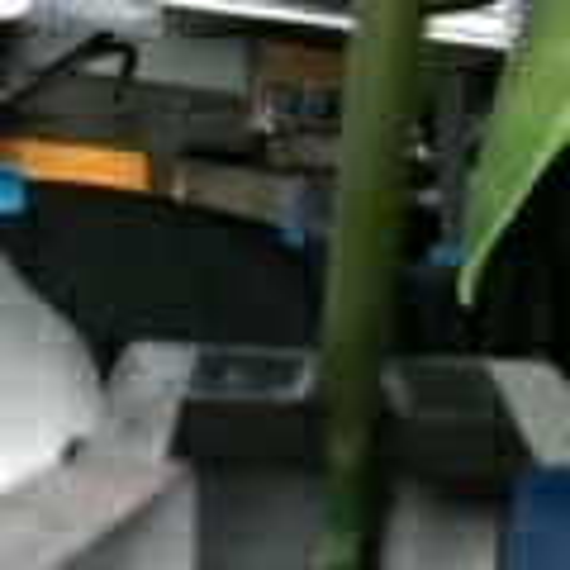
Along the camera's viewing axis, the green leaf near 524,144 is 0.09 meters out.
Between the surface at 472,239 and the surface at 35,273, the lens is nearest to the surface at 472,239.
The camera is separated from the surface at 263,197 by 2.14 meters.
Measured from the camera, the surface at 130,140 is 2.03 meters away.
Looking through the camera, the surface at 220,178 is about 2.10 meters away.
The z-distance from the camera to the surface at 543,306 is 1.22 meters.
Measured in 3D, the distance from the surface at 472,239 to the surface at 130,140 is 2.06 meters.
